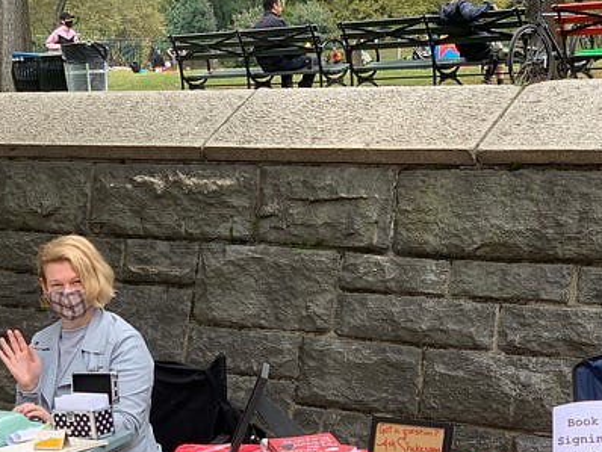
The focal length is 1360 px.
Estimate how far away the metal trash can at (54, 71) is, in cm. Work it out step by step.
Endpoints: (50, 52), (54, 91)
Physical size ≈ 34.7 cm
Size in the image = sqrt((54 - 50)^2 + (91 - 52)^2) = 39 px
Depth = focal length * physical size / size in the image = 1360 * 34.7 / 39 = 1210.1 cm
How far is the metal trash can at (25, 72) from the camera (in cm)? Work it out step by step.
Endpoints: (21, 52), (27, 92)
Physical size ≈ 34.8 cm
Size in the image = sqrt((27 - 21)^2 + (92 - 52)^2) = 40 px
Depth = focal length * physical size / size in the image = 1360 * 34.8 / 40 = 1183.2 cm
